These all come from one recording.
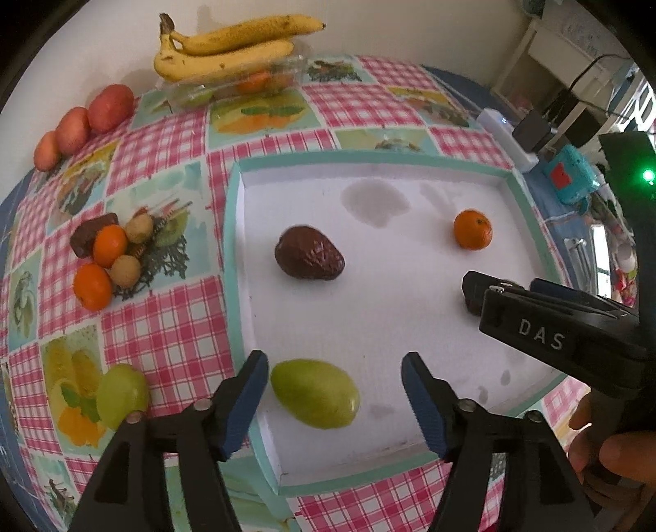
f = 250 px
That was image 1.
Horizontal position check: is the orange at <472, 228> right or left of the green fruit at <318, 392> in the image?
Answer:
right
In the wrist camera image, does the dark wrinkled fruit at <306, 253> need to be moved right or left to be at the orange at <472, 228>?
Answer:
right
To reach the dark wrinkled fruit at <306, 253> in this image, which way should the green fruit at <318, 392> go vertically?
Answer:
up
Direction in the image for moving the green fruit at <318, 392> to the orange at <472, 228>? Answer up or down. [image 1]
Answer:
up
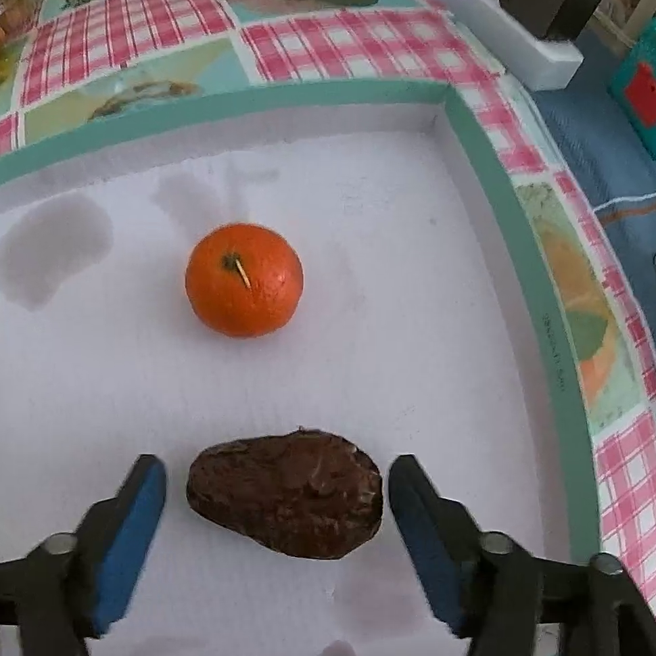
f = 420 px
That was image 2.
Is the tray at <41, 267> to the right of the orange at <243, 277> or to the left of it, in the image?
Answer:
left
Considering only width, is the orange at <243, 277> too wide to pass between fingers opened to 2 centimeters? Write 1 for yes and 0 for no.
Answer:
1
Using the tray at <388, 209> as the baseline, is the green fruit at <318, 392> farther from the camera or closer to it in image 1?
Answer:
closer
